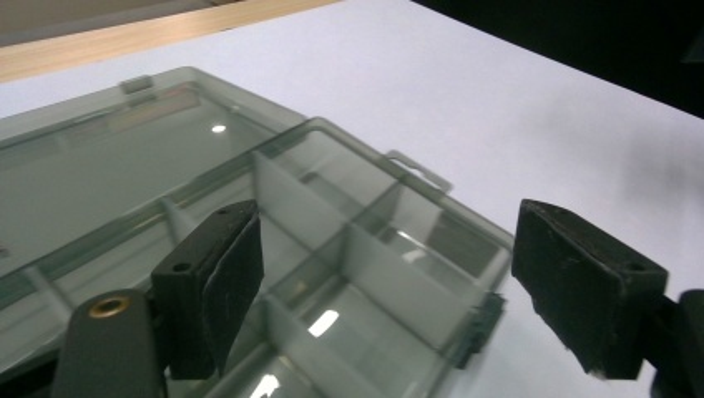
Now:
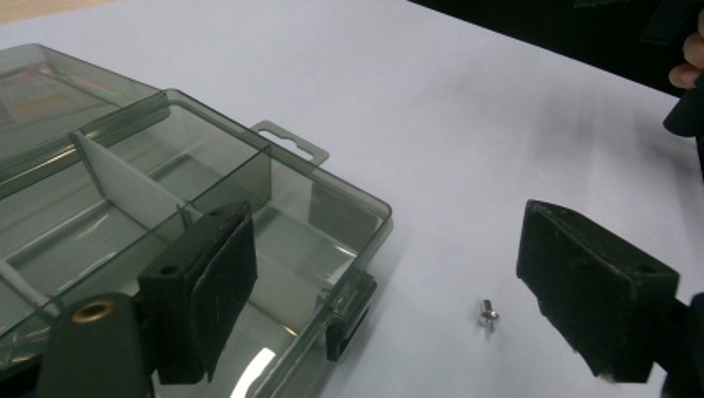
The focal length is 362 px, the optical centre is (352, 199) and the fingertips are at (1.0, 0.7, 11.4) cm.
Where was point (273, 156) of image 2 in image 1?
[406, 184]
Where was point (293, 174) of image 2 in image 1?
[423, 201]
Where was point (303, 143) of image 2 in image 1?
[428, 173]
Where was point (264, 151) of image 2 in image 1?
[400, 179]
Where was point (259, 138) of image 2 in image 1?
[395, 166]
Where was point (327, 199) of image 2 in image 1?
[452, 226]
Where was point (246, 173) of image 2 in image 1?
[388, 197]
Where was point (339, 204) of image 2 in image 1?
[463, 231]
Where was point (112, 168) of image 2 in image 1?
[284, 186]
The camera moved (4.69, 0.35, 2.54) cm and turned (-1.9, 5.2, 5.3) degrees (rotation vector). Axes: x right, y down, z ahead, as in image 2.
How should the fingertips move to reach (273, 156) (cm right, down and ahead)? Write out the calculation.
In image 1: (406, 184)
Lens distortion: small
With the camera's turn undone = (406, 184) rotated by (1.9, -5.2, -5.3) degrees = (371, 169)
Parallax in x = 371 - 273 = 98 px
Pixels from centre = 371 - 352 = 19 px
Depth = (focal length * move right - pixels from centre * move ahead) / parallax = (362 * 4.69 - 19 * 2.54) / 98 = (1697.78 - 48.26) / 98 = 1649.52 / 98 = 16.8 cm
Right of the camera = (x - centre x) * depth / focal length = (273 - 352) * 16.8 / 362 = -3.7 cm
Down from the camera = (y - centre y) * depth / focal length = (156 - 199) * 16.8 / 362 = -2.0 cm
From the fingertips = (right, down, depth) - fingertips = (-3.7, -2.0, 16.8) - (1.0, 0.7, 11.4) = (-4.7, -2.7, 5.4) cm
Between the fingers? no
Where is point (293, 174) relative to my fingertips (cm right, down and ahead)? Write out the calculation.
In image 1: (423, 201)
Lens distortion: small
With the camera's turn undone = (423, 201) rotated by (1.9, -5.2, -5.3) degrees = (389, 184)
Parallax in x = 389 - 293 = 96 px
Pixels from centre = 389 - 352 = 37 px
Depth = (focal length * move right - pixels from centre * move ahead) / parallax = (362 * 4.69 - 37 * 2.54) / 96 = (1697.78 - 93.98) / 96 = 1603.8 / 96 = 16.7 cm
Right of the camera = (x - centre x) * depth / focal length = (293 - 352) * 16.7 / 362 = -2.7 cm
Down from the camera = (y - centre y) * depth / focal length = (174 - 199) * 16.7 / 362 = -1.2 cm
From the fingertips = (right, down, depth) - fingertips = (-2.7, -1.2, 16.7) - (1.0, 0.7, 11.4) = (-3.7, -1.9, 5.3) cm
Between the fingers? no
